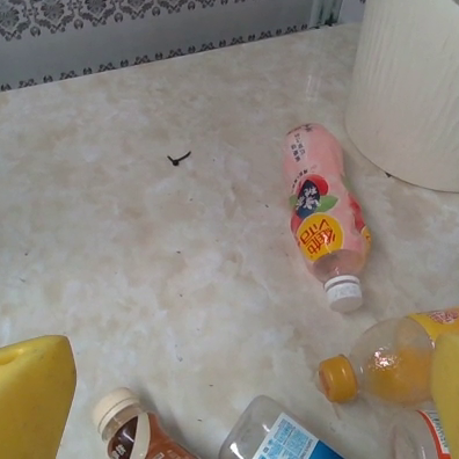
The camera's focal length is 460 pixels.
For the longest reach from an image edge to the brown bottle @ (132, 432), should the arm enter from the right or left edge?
Right

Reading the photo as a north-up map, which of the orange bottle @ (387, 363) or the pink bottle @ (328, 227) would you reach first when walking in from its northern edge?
The pink bottle

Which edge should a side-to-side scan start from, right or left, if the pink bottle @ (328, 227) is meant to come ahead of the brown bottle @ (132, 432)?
Right

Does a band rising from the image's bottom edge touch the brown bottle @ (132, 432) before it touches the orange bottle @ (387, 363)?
Yes

